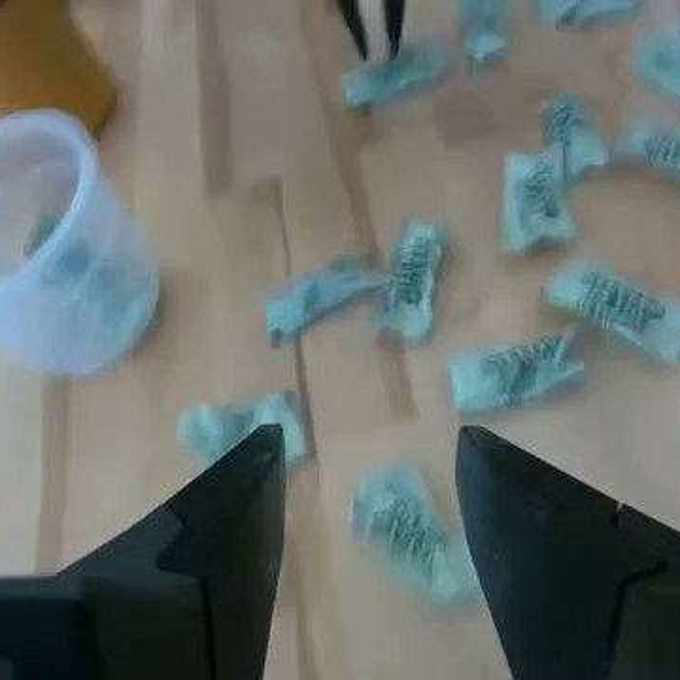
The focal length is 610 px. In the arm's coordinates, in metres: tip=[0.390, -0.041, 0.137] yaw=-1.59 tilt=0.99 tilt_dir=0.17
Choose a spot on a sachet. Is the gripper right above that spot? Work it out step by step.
Sachet: pixel (405, 535)
Going straight down, the gripper lands at: (447, 603)
Gap right in the picture ≈ -0.012 m
Gap up in the picture ≈ 0.024 m
Picture right, in the arm's axes = (cos(yaw), sin(yaw)) = (cos(-1.59), sin(-1.59)) = (-0.019, -1.000)
Picture up, in the arm's axes = (-sin(yaw), cos(yaw)) = (1.000, -0.019)
Move = gap right × picture right + gap up × picture up = -0.012 × (-0.019, -1.000) + 0.024 × (1.000, -0.019) = (0.024, 0.012) m
Target = tip + move = (0.390, -0.041) + (0.024, 0.012) = (0.414, -0.029) m
Length of the move = √(0.024² + 0.012²) = 0.027 m
Lined up (within 0.02 m)? 0.027 ≥ 0.02, so no
